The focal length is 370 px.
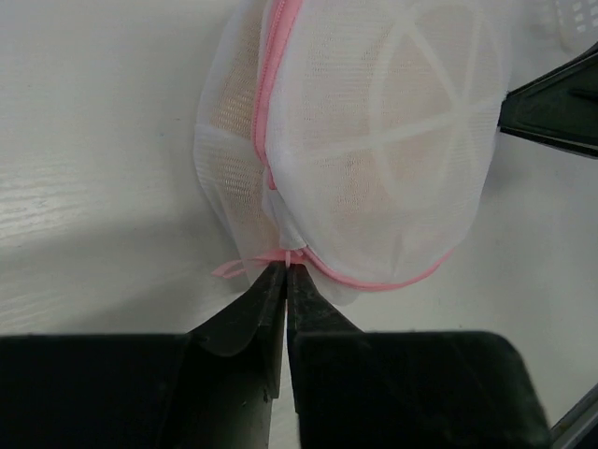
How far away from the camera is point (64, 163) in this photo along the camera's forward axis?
0.497 feet

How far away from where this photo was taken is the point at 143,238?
0.545 feet

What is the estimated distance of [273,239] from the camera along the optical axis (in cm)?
17.8

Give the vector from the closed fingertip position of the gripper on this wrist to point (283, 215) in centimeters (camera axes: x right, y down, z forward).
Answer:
(-0.2, -2.2, 0.9)

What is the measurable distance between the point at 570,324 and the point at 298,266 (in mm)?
366

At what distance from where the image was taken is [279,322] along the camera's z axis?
3.58 inches

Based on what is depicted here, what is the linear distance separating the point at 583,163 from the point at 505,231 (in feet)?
0.551

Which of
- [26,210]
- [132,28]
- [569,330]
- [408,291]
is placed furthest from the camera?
[569,330]

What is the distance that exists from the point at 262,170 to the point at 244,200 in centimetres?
1.9

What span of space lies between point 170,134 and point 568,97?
205 mm

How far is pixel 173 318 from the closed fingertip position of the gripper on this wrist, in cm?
6.4

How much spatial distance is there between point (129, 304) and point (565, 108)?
23.9 cm

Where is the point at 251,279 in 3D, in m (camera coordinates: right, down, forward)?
(-0.026, 0.025, 0.189)

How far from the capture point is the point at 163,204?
0.172 metres

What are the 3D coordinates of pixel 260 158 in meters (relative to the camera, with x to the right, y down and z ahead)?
(-0.018, -0.031, 0.160)

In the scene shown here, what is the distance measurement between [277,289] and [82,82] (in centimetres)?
12.7

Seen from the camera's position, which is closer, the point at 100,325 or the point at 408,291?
the point at 100,325

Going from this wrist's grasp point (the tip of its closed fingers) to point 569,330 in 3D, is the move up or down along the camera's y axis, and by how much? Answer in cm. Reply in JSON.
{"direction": "down", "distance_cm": 8.6}

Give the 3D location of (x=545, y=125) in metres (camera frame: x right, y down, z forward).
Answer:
(0.132, -0.056, 0.196)

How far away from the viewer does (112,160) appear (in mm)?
161

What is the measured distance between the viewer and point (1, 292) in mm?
140

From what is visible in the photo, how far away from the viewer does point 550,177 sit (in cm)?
35.6

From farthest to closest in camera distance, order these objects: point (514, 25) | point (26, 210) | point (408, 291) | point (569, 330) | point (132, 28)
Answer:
point (569, 330), point (514, 25), point (408, 291), point (132, 28), point (26, 210)

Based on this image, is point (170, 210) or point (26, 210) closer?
point (26, 210)

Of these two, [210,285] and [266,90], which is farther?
[210,285]

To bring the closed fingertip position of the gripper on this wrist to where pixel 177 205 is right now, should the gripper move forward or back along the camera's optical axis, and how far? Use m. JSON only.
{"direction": "forward", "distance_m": 0.025}

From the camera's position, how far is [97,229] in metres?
0.157
